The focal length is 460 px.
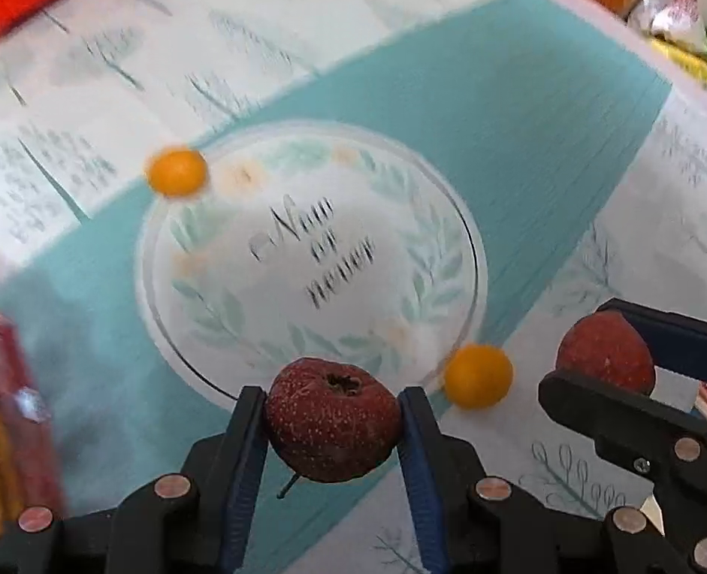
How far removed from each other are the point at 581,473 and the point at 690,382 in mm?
119

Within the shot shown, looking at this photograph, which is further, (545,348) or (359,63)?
(359,63)

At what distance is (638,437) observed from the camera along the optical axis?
98 mm

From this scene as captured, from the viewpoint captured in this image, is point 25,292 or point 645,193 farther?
point 645,193

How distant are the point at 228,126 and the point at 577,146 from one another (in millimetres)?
275

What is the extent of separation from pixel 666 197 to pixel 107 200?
1.433 ft

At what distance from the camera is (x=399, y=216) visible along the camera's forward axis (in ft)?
0.921

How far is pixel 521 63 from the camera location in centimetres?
38.4

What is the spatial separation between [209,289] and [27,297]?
0.381ft

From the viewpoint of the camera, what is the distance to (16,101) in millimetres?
298

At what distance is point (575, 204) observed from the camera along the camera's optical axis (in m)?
0.308

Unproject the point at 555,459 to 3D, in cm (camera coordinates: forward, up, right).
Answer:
(22.2, -9.3, 11.1)

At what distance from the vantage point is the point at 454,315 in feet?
0.834

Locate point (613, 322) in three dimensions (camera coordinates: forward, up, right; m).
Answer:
(0.126, -0.011, 0.080)

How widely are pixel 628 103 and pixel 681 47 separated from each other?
4.520ft

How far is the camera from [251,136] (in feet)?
0.977

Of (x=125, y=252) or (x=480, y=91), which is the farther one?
(x=480, y=91)

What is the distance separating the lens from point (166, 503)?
72mm

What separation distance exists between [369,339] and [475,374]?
59 millimetres

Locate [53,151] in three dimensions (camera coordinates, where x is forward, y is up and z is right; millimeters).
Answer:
(276, 100, -218)

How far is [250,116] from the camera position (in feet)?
1.008
